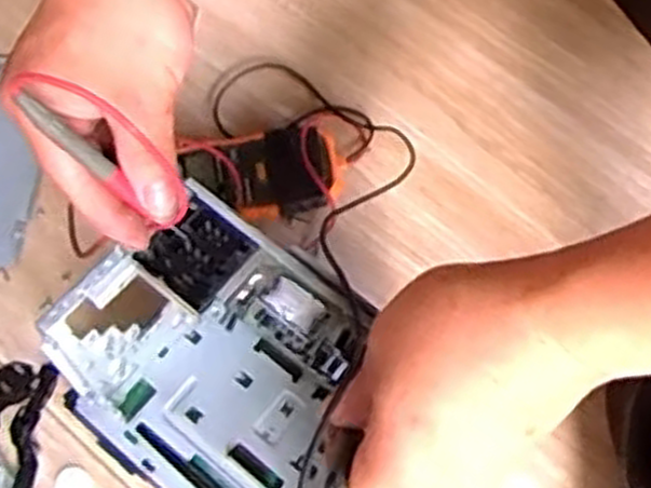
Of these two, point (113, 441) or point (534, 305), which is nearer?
point (534, 305)

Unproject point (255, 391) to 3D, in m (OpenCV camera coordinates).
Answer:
(-0.041, 0.089, 0.547)

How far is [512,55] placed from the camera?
62.8 cm

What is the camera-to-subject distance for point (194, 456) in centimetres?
53.3

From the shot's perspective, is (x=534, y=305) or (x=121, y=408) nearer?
(x=534, y=305)

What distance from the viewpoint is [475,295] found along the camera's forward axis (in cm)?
28.7

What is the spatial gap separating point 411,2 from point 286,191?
188 millimetres

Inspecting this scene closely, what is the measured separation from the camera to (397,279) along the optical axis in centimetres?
59.3

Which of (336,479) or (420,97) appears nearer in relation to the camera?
(336,479)

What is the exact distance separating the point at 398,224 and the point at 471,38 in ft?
0.515

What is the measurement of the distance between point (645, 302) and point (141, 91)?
0.213 m

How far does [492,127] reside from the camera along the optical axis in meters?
0.612

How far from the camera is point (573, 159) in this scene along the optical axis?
1.973 feet

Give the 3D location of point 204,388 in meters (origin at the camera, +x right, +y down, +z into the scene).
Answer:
(-0.072, 0.086, 0.546)

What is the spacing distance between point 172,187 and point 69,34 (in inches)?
3.02

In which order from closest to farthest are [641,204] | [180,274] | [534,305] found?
[534,305]
[180,274]
[641,204]

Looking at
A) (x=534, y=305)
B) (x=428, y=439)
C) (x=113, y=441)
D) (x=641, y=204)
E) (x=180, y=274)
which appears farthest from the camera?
(x=641, y=204)

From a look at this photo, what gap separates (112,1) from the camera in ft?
1.110

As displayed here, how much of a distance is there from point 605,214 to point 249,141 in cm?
25.3

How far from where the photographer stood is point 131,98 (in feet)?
1.146

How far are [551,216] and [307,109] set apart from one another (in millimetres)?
193

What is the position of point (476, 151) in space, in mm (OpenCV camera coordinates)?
(110, -67, 608)

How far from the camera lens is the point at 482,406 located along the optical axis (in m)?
0.293
